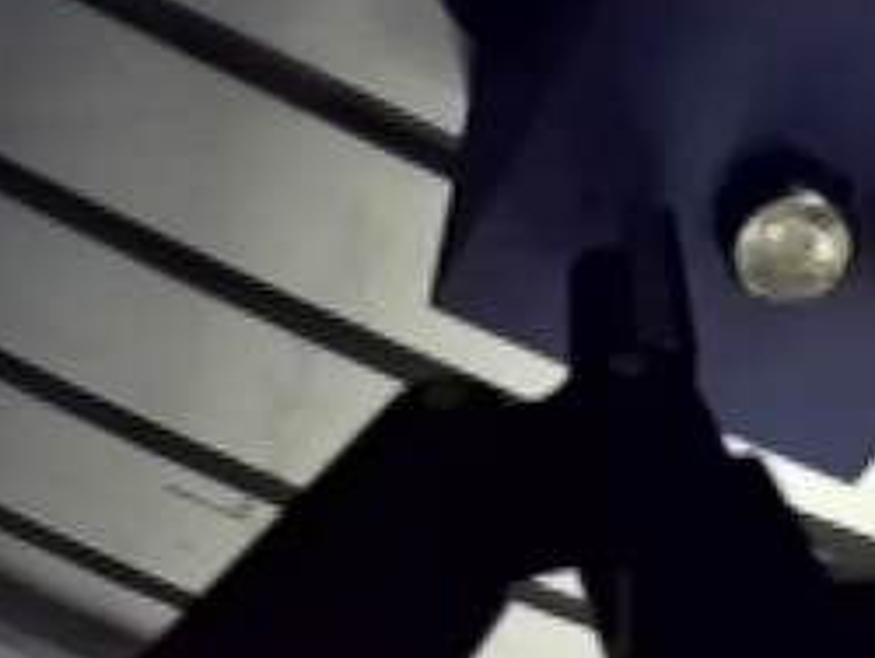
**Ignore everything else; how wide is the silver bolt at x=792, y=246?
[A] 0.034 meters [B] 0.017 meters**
[B]

